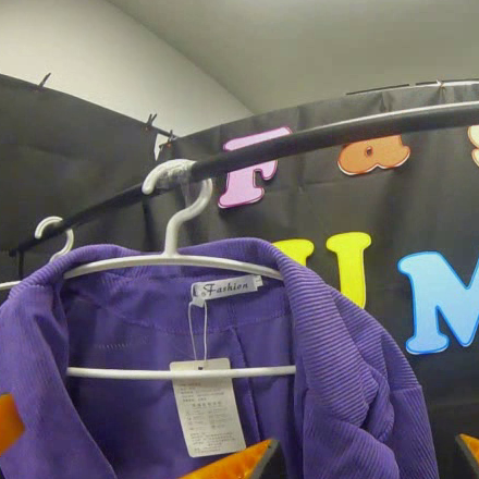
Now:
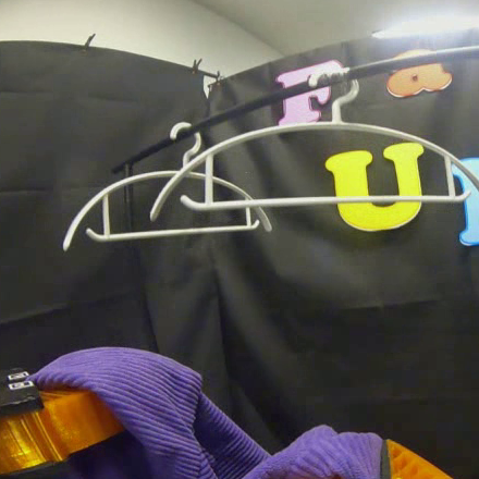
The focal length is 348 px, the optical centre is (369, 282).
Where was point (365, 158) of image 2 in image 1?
[305, 248]
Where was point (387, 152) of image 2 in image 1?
[330, 243]
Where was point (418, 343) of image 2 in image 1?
hidden
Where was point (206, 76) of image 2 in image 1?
[159, 134]
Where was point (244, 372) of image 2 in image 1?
hidden
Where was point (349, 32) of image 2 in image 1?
[322, 90]
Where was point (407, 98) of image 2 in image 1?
[359, 176]
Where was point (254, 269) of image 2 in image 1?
hidden
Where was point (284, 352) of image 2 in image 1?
hidden
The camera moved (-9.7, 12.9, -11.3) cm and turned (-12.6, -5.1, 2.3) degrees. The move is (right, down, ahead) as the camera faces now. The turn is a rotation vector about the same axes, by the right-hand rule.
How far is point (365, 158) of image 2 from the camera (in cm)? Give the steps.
Same point in image 1: (305, 248)
Lens distortion: too large to triangulate
Depth ≈ 107.6 cm
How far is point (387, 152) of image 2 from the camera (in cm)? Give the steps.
Same point in image 1: (330, 243)
Lens distortion: too large to triangulate
Depth ≈ 105.1 cm
